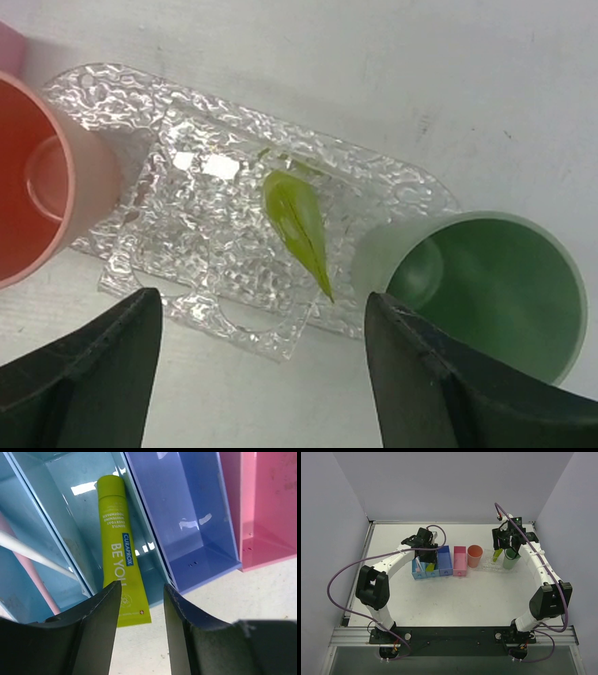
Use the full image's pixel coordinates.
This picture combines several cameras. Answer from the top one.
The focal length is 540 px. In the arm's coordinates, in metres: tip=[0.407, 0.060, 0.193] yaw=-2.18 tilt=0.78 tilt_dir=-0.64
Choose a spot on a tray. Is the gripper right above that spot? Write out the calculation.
Tray: at (193, 227)
Spot straight below the gripper: (255, 240)
Offset right in the image ~ -0.039 m
Offset up in the image ~ 0.008 m
Image right, in the arm's axes = (cos(yaw), sin(yaw)) = (cos(-2.18), sin(-2.18)) = (-0.572, -0.820)
Image up, in the arm's axes = (-sin(yaw), cos(yaw)) = (0.820, -0.572)
Move = offset right * image right + offset up * image up = -0.039 * (-0.572, -0.820) + 0.008 * (0.820, -0.572) = (0.029, 0.027) m
Target = tip + move = (0.407, 0.060) + (0.029, 0.027) = (0.436, 0.087) m
Distance to move = sqrt(0.029**2 + 0.027**2) = 0.040 m
Lined up (within 0.02 m)? 0.040 >= 0.02, so no
